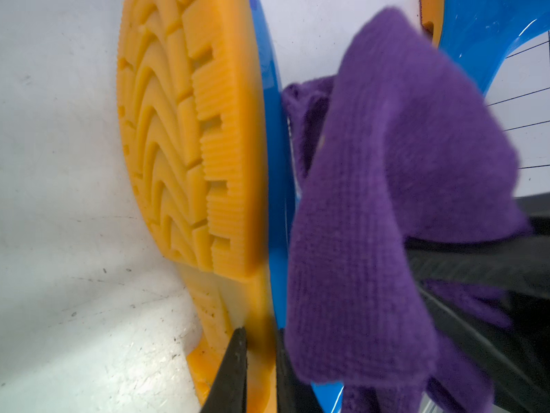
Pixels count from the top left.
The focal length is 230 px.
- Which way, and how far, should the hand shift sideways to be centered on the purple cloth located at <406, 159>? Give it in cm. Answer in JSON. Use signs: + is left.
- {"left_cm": -3.8}
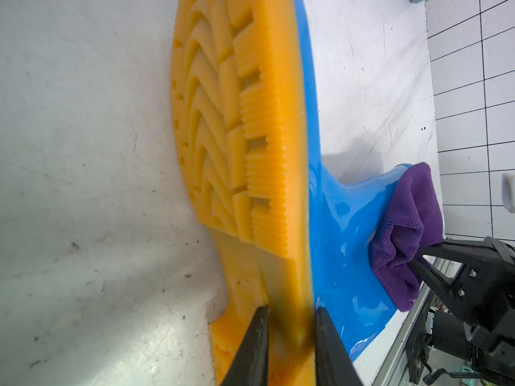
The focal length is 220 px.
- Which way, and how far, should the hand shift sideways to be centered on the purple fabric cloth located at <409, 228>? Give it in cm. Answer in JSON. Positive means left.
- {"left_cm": -11.7}
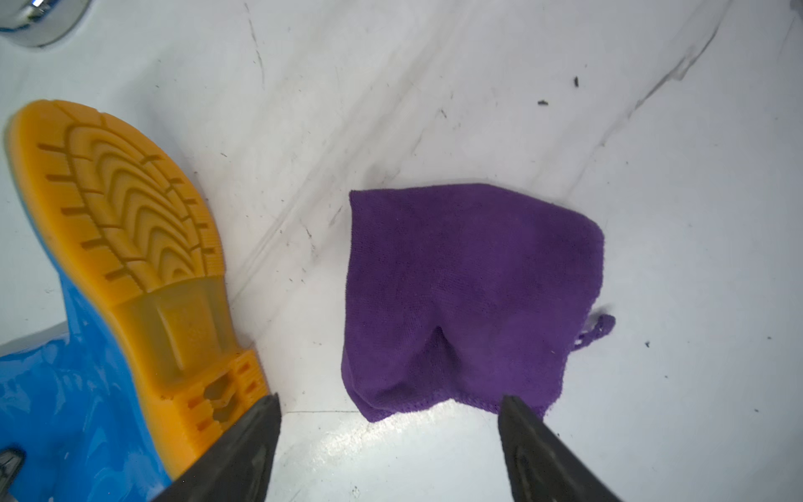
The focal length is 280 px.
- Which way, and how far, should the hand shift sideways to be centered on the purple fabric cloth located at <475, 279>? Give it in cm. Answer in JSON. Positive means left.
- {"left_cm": -3.8}
